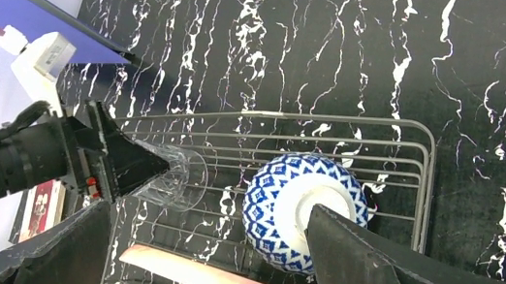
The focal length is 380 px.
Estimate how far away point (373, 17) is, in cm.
43.3
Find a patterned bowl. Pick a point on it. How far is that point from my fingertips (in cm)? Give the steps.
Where the fingertips would meet: pixel (204, 209), depth ≈ 14.9 cm
Patterned bowl: pixel (297, 180), depth ≈ 31.9 cm
Forward = object depth - fingertip depth = 31.9 - 14.9 = 17.0 cm
Right of the fingertips ≈ 7.5 cm
Down from the fingertips ≈ -0.2 cm
Total distance = √(forward² + right² + down²) = √(17.0² + 7.5² + (-0.2)²) = 18.6 cm
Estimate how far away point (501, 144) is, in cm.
33.1
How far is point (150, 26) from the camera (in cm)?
68.9
